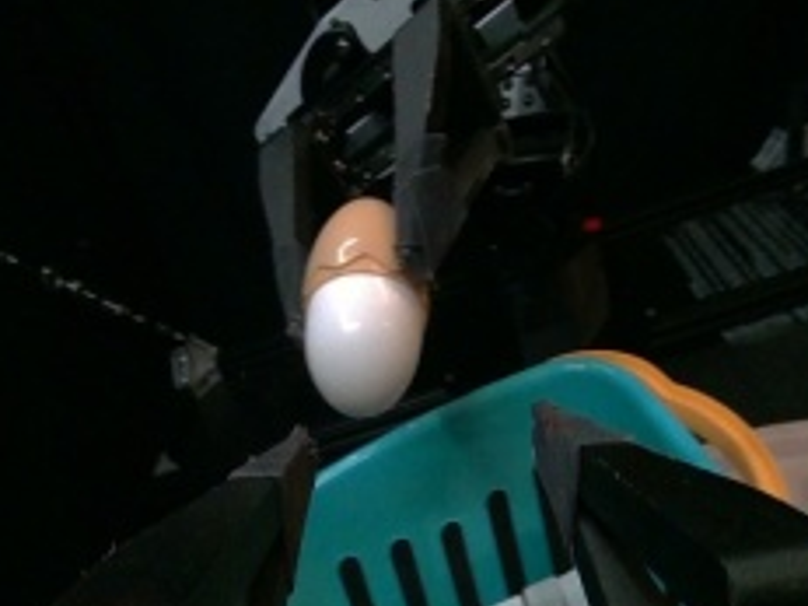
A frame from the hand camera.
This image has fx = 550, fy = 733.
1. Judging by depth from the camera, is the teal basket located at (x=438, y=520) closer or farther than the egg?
Farther
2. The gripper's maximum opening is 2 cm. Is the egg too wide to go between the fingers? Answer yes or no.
Yes
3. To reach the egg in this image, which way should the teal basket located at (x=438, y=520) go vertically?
Up
